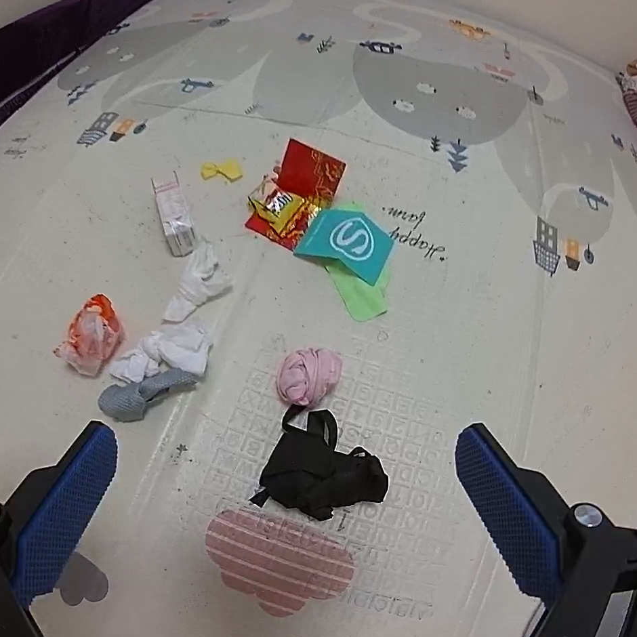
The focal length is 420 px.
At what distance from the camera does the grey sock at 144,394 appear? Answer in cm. 44 centimetres.
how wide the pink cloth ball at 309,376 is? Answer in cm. 7 centimetres.
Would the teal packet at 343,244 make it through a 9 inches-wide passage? Yes.
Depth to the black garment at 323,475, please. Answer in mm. 376 millimetres.
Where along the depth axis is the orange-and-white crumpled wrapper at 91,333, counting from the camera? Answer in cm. 46 centimetres.
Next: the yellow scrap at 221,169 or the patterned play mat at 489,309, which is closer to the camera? The patterned play mat.
